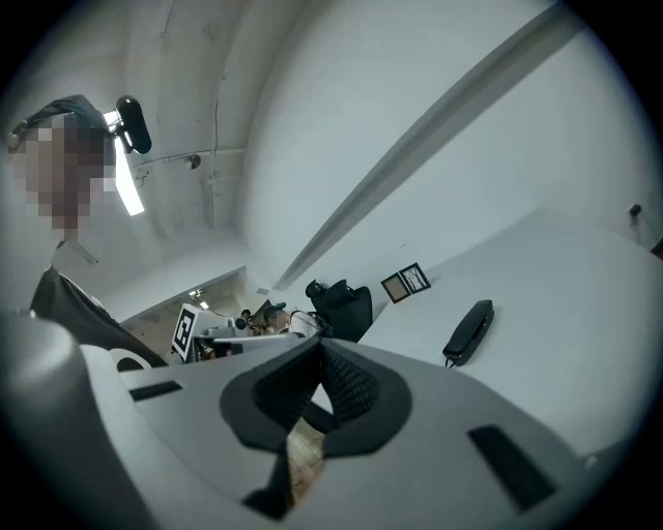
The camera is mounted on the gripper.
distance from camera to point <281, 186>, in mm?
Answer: 1379
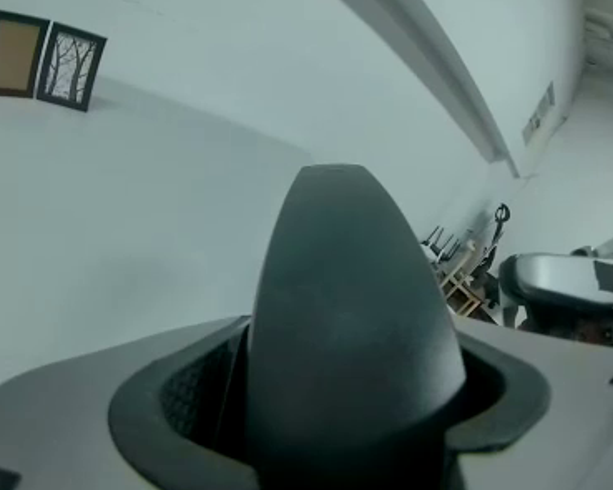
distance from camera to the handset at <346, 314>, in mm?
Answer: 84
